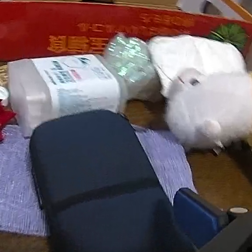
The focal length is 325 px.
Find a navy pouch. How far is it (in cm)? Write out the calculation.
Position in the image: (103, 184)
Edges: (43, 214), (162, 186)
Span in the image = sqrt((162 - 43)^2 + (214 - 186)^2) = 122 px
Physical span: about 7.0 cm
Distance = focal length * physical span / span in the image = 325 * 7.0 / 122 = 18.6 cm
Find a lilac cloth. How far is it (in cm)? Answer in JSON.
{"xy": [16, 184], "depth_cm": 20.7}
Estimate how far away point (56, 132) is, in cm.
20.7
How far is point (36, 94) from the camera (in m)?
0.226
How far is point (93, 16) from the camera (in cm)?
31.1
